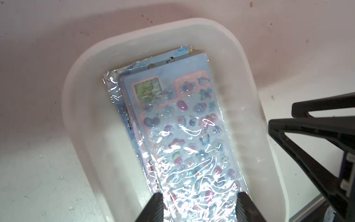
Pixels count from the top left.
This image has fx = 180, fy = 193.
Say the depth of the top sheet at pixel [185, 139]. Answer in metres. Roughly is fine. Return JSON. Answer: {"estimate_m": 0.21}
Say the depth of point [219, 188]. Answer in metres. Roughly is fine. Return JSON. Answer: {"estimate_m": 0.23}
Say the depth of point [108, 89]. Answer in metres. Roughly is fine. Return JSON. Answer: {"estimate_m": 0.20}
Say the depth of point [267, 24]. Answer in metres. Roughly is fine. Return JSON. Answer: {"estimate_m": 0.26}
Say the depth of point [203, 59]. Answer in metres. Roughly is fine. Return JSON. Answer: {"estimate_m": 0.21}
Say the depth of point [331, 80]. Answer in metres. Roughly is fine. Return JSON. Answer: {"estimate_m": 0.30}
